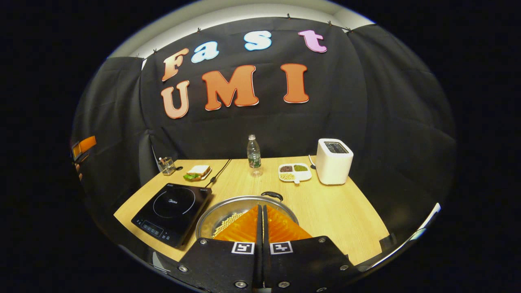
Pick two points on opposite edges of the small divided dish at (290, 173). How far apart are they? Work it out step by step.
Real size ≈ 15.1 cm
Opposite edges: (278, 173), (311, 173)
Size in pixels = 311 - 278 = 33 px
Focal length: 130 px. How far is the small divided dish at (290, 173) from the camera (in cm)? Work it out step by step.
Distance from the camera = focal length × real size / size in pixels = 130 × 15.1 / 33 = 59.5 cm
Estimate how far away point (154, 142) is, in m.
0.863
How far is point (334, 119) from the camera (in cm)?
75.0
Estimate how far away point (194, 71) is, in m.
0.644
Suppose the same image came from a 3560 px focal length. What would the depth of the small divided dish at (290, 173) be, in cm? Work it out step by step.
Distance from the camera = focal length × real size / size in pixels = 3560 × 15.1 / 33 = 1629.0 cm
